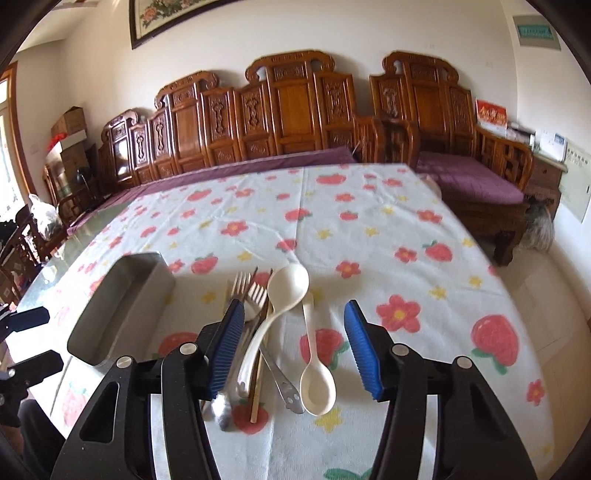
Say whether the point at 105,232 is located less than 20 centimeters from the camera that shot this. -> No
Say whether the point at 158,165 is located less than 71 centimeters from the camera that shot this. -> No
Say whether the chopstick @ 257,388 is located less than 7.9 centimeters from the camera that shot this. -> No
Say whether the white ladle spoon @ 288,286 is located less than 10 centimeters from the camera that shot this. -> No
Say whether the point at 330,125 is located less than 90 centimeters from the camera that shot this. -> No
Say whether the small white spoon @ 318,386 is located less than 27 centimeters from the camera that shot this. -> Yes
